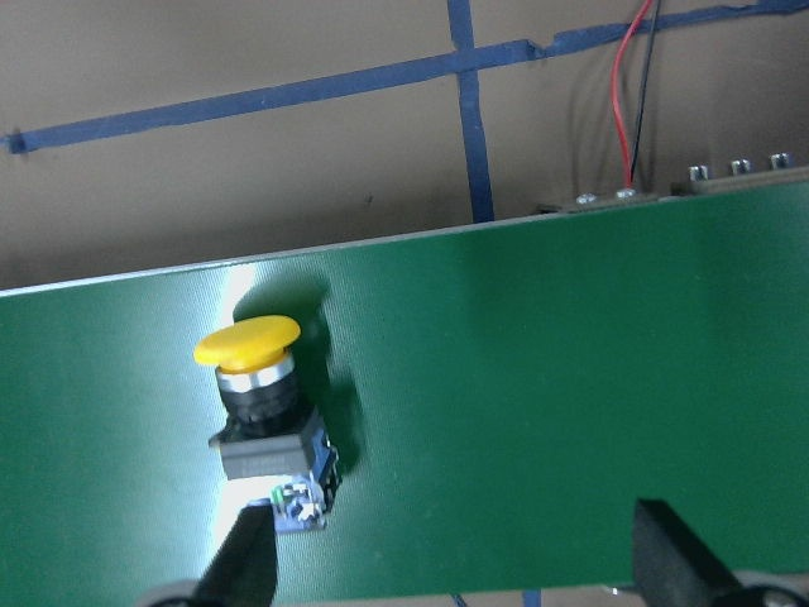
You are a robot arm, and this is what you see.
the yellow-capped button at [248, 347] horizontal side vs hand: left
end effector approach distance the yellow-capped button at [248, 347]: 5.5 cm
